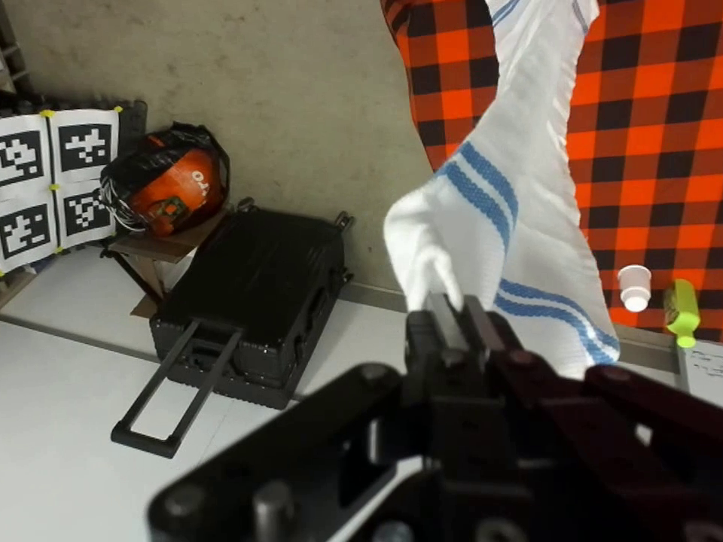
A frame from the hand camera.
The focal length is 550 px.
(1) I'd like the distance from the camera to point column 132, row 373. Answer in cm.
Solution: That's 179.4cm.
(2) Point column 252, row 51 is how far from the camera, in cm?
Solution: Somewhere near 165.8cm.
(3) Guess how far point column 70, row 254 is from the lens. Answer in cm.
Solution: That's 229.5cm.
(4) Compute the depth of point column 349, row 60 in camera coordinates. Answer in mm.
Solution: 1580mm.
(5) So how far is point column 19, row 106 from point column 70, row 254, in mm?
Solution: Roughly 691mm.
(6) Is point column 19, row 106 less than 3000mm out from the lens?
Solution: yep
